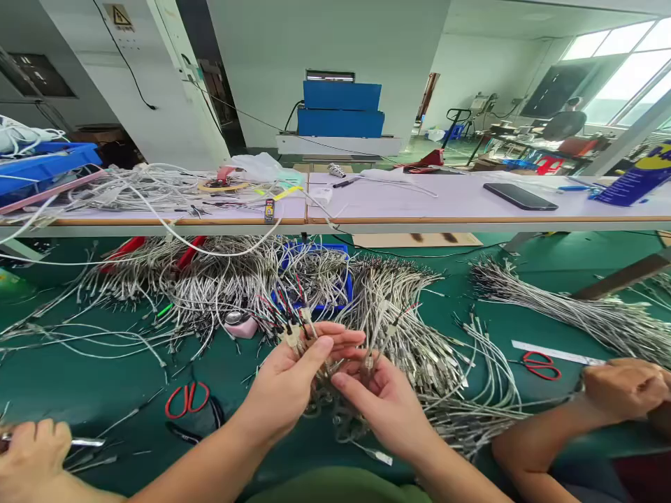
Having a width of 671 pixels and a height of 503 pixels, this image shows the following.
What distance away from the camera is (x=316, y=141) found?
2221 mm

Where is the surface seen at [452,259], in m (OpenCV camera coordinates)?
(0.515, 0.044, 0.950)

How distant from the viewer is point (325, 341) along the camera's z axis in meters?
0.24

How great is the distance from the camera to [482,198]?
472 millimetres

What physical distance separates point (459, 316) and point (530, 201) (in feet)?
1.64

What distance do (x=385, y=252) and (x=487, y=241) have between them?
573 mm

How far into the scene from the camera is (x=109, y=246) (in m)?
1.07

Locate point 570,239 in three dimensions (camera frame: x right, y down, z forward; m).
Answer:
(1.396, -0.098, 1.267)

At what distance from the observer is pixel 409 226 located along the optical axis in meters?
0.41

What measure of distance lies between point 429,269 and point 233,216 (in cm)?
77.8

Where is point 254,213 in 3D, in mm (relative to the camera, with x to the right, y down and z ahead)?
(-140, -88, 377)

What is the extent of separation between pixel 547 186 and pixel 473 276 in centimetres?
46.4

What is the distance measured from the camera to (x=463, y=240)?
1088 mm

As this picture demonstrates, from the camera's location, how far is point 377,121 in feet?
6.87

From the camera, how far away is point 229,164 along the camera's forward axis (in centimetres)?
41.2

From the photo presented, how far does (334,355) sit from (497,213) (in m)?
0.45

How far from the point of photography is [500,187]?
53.2cm
